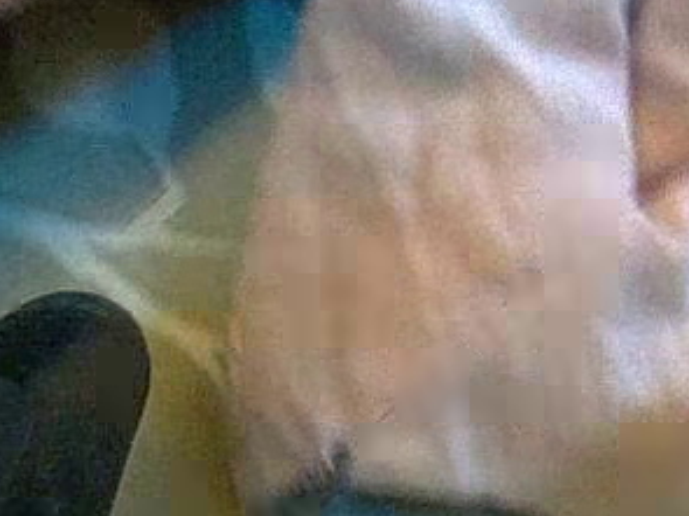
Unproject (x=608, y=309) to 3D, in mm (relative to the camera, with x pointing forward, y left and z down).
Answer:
(103, -29, 6)

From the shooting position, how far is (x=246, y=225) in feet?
0.40

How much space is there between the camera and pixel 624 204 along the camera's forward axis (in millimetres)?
104

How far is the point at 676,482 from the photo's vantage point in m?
0.10

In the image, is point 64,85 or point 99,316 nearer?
point 99,316

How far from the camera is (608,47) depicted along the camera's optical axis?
10.4cm

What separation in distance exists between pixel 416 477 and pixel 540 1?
0.180 feet

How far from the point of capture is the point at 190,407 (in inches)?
4.87

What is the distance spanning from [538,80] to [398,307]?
30 mm

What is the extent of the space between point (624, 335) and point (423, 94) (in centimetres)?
3.5

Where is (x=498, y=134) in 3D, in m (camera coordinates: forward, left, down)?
(0.104, -0.017, -0.014)

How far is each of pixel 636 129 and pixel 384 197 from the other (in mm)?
30

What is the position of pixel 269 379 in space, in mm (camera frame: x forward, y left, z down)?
(111, 9, 15)

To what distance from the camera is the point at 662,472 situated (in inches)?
4.09

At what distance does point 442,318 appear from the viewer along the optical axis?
0.339ft

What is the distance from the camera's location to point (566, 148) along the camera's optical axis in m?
0.10

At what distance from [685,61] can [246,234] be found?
0.06m

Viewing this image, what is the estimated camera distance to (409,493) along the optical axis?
0.349 feet

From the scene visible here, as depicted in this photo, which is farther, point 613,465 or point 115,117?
point 115,117

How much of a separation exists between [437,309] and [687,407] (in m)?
0.03

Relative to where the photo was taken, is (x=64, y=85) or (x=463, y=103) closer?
(x=463, y=103)
